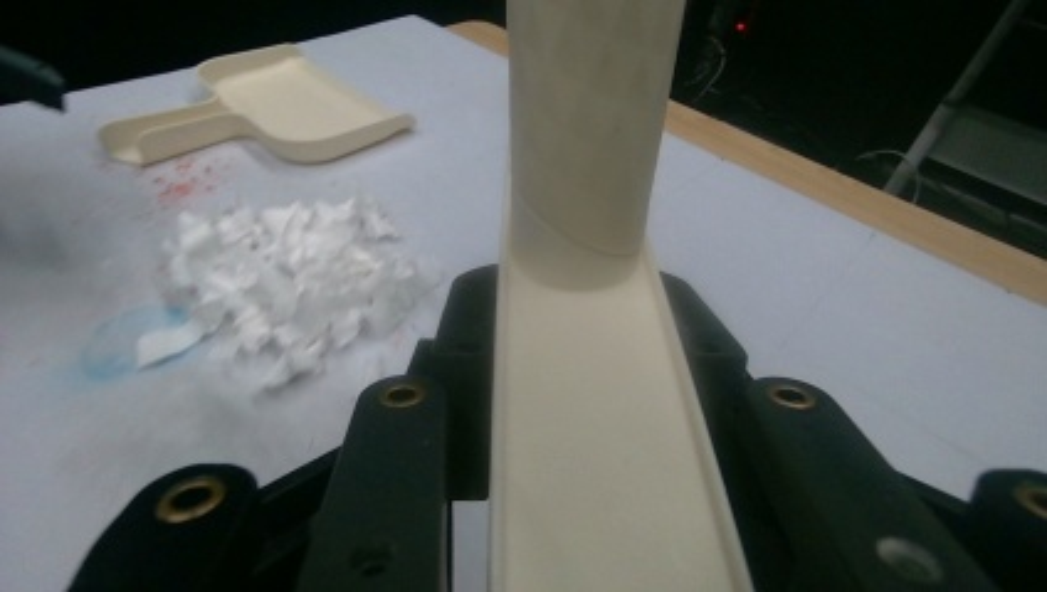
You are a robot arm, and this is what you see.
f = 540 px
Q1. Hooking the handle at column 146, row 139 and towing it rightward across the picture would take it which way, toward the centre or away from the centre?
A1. toward the centre

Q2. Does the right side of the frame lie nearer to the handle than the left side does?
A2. no

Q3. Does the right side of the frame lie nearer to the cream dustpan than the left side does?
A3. no

